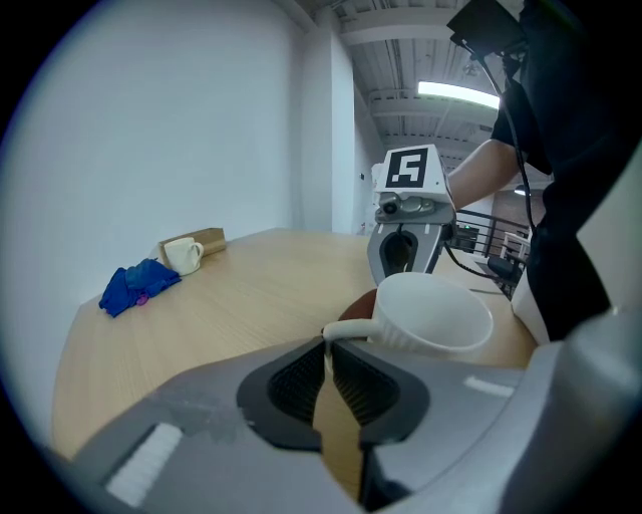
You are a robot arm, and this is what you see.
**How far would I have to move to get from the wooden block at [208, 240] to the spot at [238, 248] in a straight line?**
4.5 inches.

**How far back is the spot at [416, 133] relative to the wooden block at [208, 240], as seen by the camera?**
65.1 inches.

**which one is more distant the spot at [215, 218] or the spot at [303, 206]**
The spot at [303, 206].

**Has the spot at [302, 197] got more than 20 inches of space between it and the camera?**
Yes.

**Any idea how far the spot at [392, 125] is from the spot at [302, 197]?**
104.4 inches.

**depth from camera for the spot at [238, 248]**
20.8 inches.

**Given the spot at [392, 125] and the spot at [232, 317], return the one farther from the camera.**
The spot at [392, 125].

